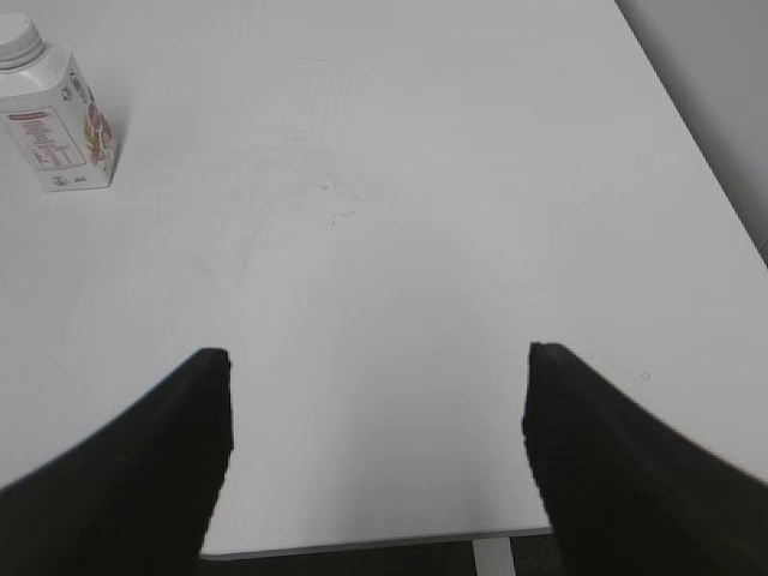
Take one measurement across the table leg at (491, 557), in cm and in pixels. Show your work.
Real size ≈ 2.0 cm
Opposite edges: (474, 558), (511, 556)
Size in pixels = √((511 - 474)² + (558 - 556)²) = 37 px
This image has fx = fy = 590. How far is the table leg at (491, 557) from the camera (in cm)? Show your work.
Distance from the camera = focal length × real size / size in pixels = 590 × 2.0 / 37 = 31.9 cm
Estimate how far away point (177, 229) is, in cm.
44.4
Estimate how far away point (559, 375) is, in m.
0.103
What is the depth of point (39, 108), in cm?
40.0
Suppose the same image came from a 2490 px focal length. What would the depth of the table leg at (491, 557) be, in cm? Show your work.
Distance from the camera = focal length × real size / size in pixels = 2490 × 2.0 / 37 = 134.6 cm
